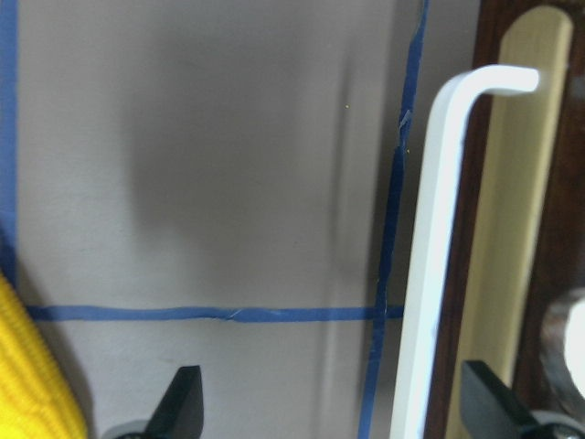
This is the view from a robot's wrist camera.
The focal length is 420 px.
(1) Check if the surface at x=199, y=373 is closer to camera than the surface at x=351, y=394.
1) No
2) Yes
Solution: 2
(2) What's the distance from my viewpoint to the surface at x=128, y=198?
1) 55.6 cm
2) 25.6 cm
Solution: 2
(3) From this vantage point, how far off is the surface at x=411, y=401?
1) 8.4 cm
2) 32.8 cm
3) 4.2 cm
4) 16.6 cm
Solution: 4
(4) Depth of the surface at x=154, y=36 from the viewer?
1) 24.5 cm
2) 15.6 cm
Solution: 1
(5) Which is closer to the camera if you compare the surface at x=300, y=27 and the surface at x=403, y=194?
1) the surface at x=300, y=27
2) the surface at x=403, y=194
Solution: 1
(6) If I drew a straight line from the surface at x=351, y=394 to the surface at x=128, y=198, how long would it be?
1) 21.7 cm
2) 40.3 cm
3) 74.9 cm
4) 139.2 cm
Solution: 1
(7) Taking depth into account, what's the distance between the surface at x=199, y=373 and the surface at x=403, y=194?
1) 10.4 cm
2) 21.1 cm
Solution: 2
